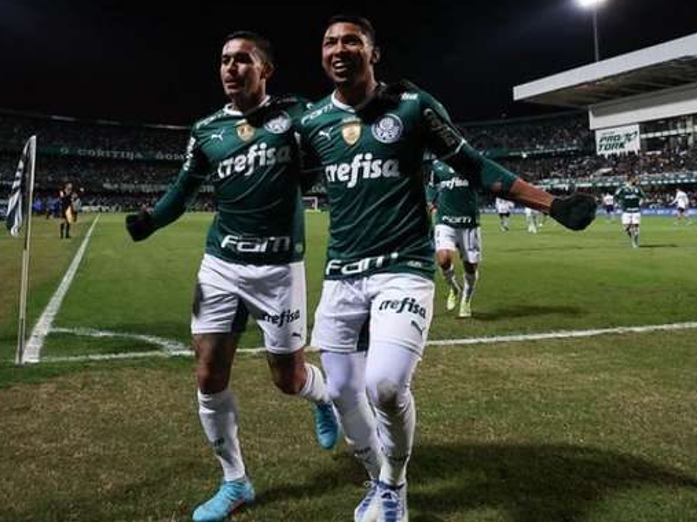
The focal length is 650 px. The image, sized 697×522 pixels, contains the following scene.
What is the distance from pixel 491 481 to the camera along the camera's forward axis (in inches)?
147

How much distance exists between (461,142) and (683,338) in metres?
5.32

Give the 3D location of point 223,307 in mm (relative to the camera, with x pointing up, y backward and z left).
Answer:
(-267, -3808, 719)

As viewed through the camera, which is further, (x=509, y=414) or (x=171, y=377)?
(x=171, y=377)

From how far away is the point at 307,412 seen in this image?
5.09m

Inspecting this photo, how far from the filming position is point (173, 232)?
3233 cm

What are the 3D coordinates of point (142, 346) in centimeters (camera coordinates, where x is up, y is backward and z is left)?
(-98, -753, 233)

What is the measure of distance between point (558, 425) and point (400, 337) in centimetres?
208

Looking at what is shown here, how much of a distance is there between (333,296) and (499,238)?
2574cm

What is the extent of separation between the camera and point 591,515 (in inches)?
129

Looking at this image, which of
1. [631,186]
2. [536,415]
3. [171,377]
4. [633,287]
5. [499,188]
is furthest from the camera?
[631,186]

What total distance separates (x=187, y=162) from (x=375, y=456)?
83.4 inches

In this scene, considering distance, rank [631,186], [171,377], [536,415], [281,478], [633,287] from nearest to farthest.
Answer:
[281,478], [536,415], [171,377], [633,287], [631,186]

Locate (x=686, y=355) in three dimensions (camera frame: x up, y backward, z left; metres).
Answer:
(-0.97, -6.56, -3.49)

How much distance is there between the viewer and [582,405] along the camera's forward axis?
16.6 ft

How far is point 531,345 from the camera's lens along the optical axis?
7.26 meters

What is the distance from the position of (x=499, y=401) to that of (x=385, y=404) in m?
2.38

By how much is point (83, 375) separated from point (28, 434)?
5.14ft

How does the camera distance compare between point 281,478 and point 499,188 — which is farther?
point 281,478

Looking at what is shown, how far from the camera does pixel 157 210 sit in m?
4.21

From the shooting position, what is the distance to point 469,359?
6.72 meters

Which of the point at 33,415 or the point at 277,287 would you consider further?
the point at 33,415

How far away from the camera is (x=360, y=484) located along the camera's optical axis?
12.6 feet
